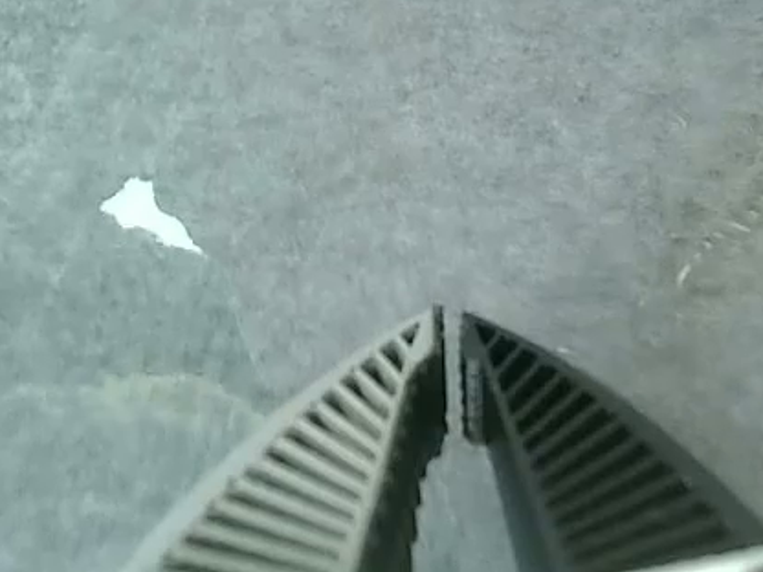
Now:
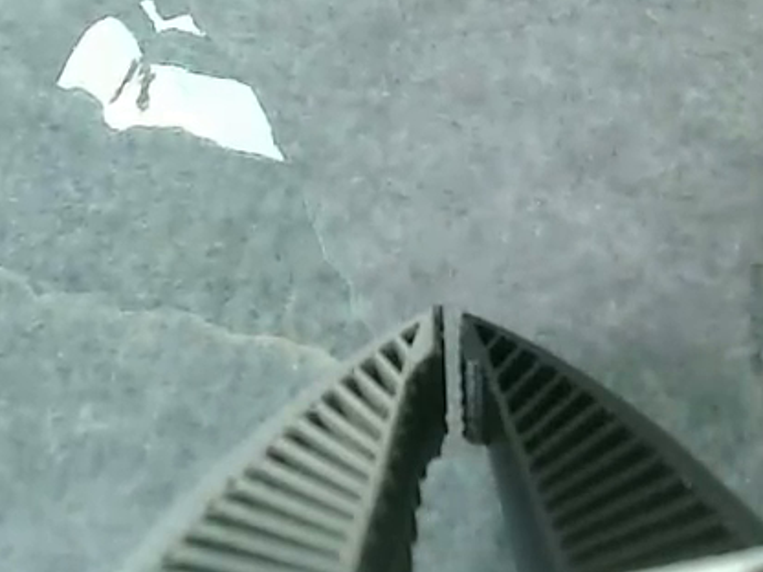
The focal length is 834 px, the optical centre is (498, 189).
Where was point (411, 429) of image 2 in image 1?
on the gripper
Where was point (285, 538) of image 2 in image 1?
on the gripper
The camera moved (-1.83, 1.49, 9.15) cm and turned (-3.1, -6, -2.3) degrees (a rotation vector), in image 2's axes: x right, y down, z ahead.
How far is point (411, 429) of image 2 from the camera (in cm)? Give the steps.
Match in image 1: it moves with the camera, so can't triangulate
Estimated depth ≈ 10.9 cm
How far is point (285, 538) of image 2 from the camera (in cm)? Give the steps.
Match in image 1: it moves with the camera, so can't triangulate
Estimated depth ≈ 8.8 cm
